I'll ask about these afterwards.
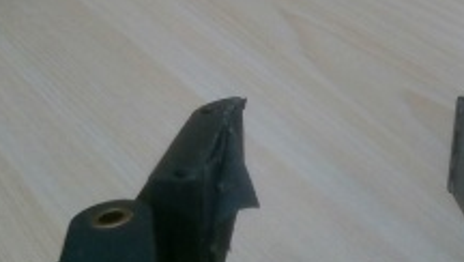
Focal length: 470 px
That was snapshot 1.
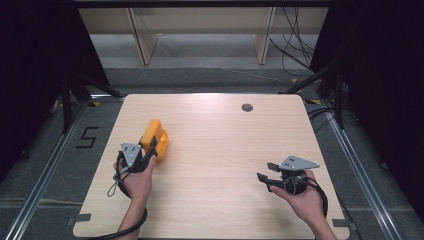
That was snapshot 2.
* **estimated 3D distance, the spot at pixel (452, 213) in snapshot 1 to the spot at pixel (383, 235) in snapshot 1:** 1.1 inches
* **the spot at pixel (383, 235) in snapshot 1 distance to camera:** 6.9 inches
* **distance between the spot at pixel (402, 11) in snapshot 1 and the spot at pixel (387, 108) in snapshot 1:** 2.7 inches
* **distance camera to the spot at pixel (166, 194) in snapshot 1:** 2.9 inches
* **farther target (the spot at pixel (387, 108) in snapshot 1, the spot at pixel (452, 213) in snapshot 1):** The spot at pixel (387, 108) in snapshot 1
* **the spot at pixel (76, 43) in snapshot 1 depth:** 10.4 inches
